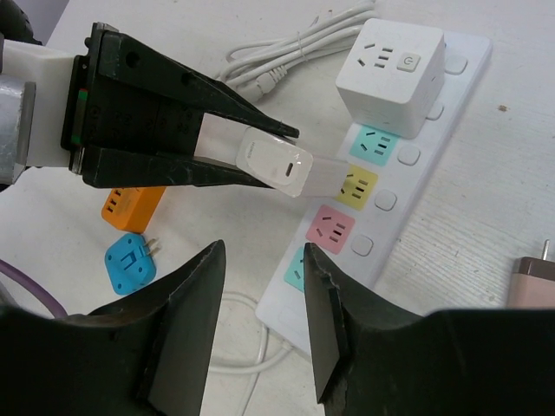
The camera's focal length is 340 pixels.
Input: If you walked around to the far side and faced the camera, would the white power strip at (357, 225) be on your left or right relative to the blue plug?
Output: left
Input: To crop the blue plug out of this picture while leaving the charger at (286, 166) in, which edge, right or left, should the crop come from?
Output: left
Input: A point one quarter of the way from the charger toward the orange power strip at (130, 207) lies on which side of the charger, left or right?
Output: left
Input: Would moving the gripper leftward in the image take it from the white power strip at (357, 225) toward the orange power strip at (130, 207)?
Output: yes
